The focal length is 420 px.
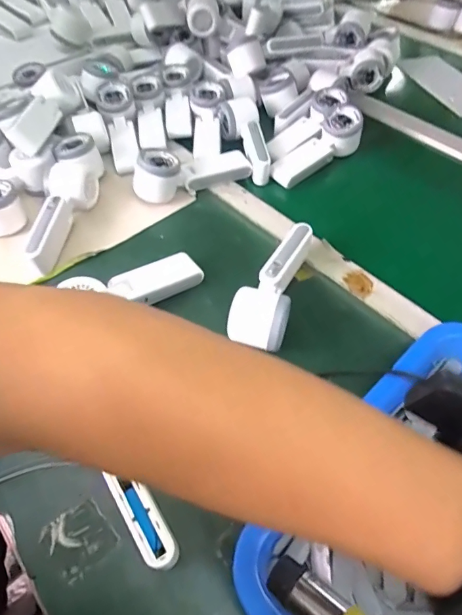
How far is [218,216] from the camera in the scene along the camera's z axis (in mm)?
567

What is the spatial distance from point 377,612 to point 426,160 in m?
0.600

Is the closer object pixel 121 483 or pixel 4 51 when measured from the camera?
pixel 121 483

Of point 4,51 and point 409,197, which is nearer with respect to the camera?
point 409,197

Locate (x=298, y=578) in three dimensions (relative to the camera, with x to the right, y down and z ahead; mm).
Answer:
(38, 154, 238)

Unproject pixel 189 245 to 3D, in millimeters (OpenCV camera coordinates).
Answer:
(-55, -82, 554)

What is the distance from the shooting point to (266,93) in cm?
71.1

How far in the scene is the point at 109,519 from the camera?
34.6 centimetres

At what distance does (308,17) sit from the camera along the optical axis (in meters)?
0.845

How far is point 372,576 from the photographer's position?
0.306 meters

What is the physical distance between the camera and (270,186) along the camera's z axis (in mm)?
627

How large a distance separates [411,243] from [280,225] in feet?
0.743

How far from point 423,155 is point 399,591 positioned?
0.588m

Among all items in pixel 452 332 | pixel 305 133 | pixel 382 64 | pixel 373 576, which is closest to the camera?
pixel 373 576

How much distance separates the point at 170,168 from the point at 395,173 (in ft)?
1.164

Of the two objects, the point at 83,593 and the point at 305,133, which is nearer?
the point at 83,593

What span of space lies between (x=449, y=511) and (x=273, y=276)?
0.307 m

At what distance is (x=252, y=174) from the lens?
0.621m

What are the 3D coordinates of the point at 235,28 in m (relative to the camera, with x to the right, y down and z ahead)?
(0.008, -0.543, 0.815)

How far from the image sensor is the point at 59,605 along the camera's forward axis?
0.313 meters

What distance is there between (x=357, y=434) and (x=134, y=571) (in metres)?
0.257

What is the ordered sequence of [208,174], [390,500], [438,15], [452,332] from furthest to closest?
[438,15]
[208,174]
[452,332]
[390,500]

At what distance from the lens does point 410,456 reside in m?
0.165
